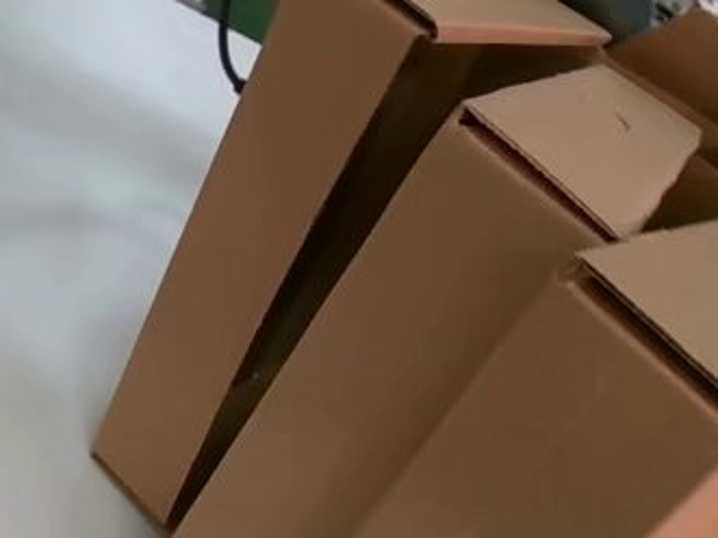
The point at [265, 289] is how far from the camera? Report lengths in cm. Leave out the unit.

30.1

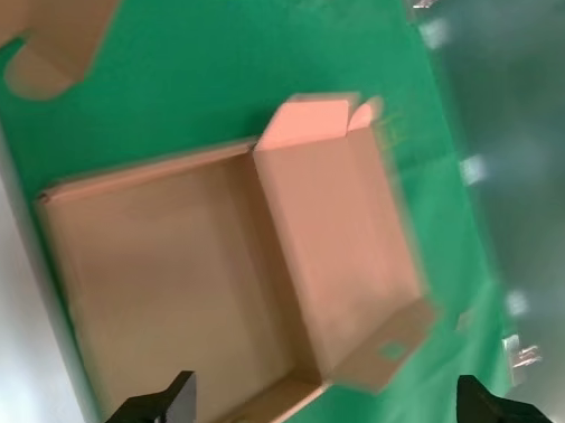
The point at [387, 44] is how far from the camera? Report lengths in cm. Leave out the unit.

54.8

